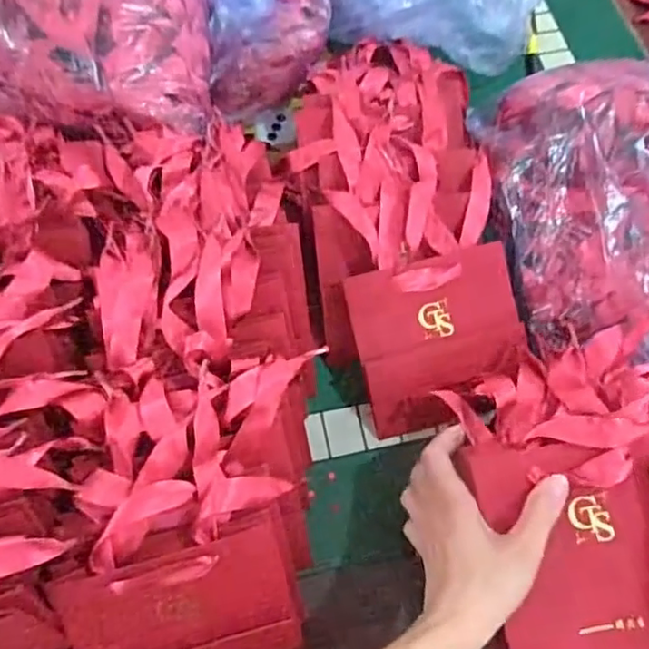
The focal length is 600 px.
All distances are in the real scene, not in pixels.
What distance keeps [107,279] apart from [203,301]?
0.072m

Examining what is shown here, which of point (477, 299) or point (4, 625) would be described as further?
point (477, 299)

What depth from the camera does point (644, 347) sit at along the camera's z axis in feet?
1.451

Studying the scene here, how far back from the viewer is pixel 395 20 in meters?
0.593

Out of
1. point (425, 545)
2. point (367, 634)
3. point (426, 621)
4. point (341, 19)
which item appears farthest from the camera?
point (341, 19)

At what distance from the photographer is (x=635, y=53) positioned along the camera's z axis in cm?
68.7

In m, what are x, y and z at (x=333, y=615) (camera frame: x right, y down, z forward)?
(0.007, 0.217, 0.450)

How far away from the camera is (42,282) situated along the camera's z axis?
41.8 cm

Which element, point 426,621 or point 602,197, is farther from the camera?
point 602,197

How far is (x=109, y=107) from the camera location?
0.499 metres

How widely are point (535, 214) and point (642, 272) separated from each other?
97 mm

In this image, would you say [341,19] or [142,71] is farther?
[341,19]

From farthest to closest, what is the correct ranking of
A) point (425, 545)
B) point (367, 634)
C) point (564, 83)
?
point (564, 83)
point (367, 634)
point (425, 545)

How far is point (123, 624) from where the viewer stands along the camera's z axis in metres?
0.399

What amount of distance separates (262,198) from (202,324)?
138mm

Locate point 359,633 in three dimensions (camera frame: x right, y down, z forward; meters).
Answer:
(0.027, 0.231, 0.453)

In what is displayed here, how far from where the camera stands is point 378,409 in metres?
0.499

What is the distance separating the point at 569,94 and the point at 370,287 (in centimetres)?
22.8

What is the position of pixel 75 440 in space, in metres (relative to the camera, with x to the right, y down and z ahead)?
(-0.161, 0.075, 0.393)

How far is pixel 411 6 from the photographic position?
566 millimetres

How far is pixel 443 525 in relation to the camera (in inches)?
15.42

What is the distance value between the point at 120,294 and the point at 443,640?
0.297 meters

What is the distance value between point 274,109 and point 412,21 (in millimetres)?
165
